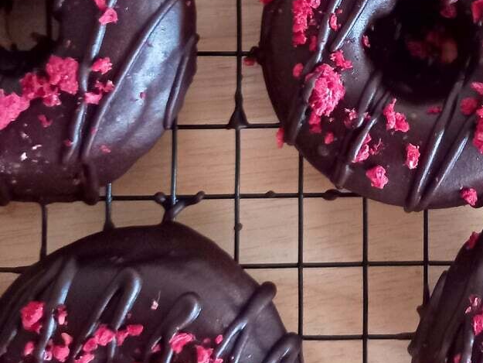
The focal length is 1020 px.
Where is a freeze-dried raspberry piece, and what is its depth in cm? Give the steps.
Position in the image: (324, 93)
Opposite edges: (318, 125), (329, 65)
Size in the image = √((329 - 318)² + (125 - 65)²) = 61 px
Real size ≈ 1.4 cm
Distance = focal length · real size / size in the image = 1020 · 1.4 / 61 = 23.4 cm
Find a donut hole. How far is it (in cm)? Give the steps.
Position in the image: (423, 47)
Opposite edges: (379, 69), (472, 22)
Size in the image = √((472 - 379)² + (69 - 22)²) = 104 px
Real size ≈ 2.6 cm
Distance = focal length · real size / size in the image = 1020 · 2.6 / 104 = 25.5 cm
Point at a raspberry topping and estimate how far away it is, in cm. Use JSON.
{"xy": [305, 10], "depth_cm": 23.2}
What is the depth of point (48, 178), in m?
0.236
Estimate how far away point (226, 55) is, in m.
0.264
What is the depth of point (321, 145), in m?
0.238
